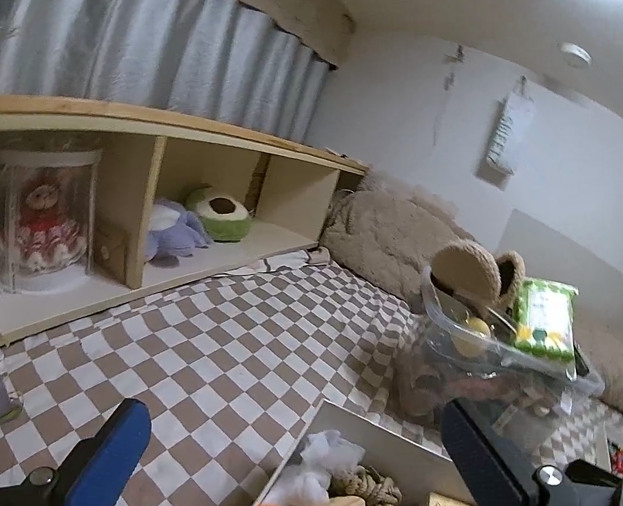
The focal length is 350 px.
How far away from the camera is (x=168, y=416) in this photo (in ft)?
1.109

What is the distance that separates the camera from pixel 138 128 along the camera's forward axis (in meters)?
0.400

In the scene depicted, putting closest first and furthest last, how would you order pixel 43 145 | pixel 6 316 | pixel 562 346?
pixel 6 316 → pixel 43 145 → pixel 562 346

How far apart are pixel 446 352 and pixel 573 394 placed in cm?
28.0

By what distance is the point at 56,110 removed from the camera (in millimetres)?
284

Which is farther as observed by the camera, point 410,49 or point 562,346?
point 410,49

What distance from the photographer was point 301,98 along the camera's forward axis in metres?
1.284

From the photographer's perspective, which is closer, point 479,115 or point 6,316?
point 6,316

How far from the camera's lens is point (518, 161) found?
3.405 feet

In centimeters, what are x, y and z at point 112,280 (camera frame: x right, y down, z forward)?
(-32.6, 3.7, 50.5)

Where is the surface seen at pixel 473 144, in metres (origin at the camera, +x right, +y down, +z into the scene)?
(0.615, -0.430, 1.185)

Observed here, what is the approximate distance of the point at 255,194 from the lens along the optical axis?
117.8 centimetres

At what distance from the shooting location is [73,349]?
36.0cm

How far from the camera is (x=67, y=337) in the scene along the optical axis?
37.3 centimetres

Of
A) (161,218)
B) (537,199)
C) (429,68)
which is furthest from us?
(429,68)

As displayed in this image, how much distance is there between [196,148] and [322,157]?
33.1 centimetres

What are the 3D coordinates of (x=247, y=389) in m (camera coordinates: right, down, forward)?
(-0.087, 0.184, 0.441)

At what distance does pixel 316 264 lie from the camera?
0.981 m

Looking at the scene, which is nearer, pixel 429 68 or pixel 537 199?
pixel 537 199

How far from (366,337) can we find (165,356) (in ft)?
1.395

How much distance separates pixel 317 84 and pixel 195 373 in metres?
1.267

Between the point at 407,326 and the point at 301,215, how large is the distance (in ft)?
1.648

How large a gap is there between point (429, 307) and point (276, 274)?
0.429 meters
